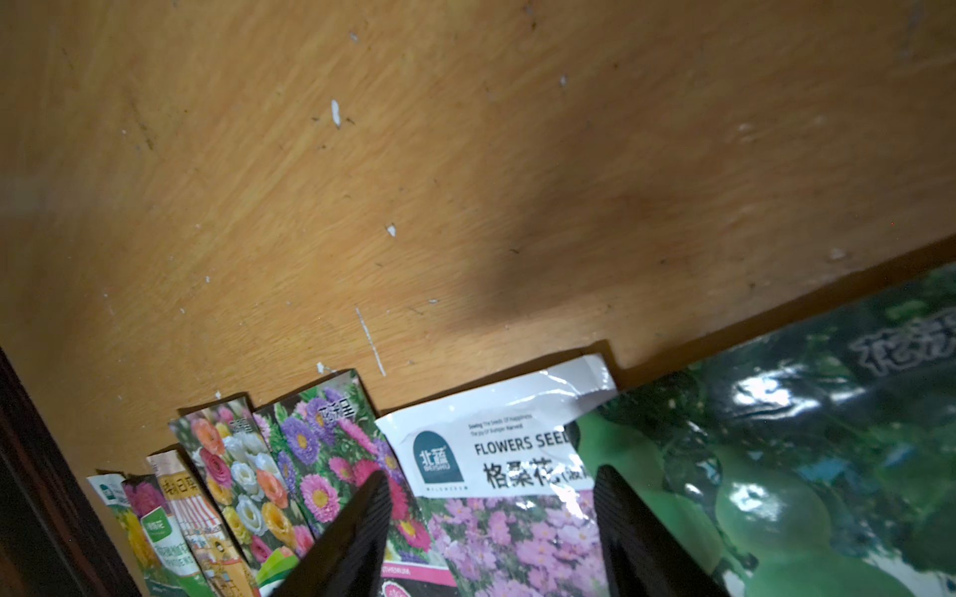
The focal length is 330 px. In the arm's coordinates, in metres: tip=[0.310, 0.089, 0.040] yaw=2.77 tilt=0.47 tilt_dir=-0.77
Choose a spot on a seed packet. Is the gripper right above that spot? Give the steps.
Seed packet: pixel (499, 479)
Spot straight below the gripper: (523, 419)
Gap right in the picture ≈ -0.009 m
Gap up in the picture ≈ -0.029 m
Picture right, in the arm's axes = (cos(yaw), sin(yaw)) = (cos(2.77), sin(2.77)) = (-0.932, 0.363)
Picture up, in the arm's axes = (-sin(yaw), cos(yaw)) = (-0.363, -0.932)
Move = gap right * picture right + gap up * picture up = -0.009 * (-0.932, 0.363) + (-0.029) * (-0.363, -0.932) = (0.019, 0.024) m
New position = tip + move = (0.310, 0.089) + (0.019, 0.024) = (0.329, 0.113) m
Length of the move = sqrt(0.019^2 + 0.024^2) = 0.031 m
Lined up (within 0.02 m)? 0.031 >= 0.02, so no
